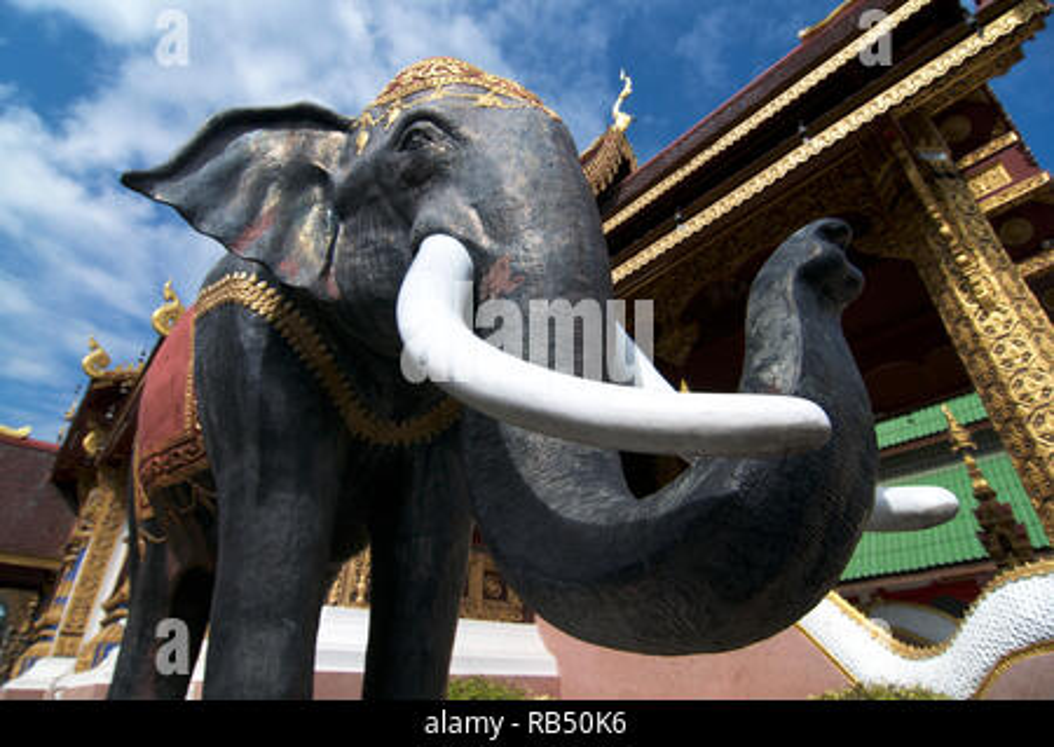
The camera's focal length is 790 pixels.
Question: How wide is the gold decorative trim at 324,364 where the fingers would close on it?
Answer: A gripper closing on the gold decorative trim at 324,364 needs an opening of about 0.3 feet.

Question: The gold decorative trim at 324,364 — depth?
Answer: The gold decorative trim at 324,364 is at a depth of 7.6 feet.

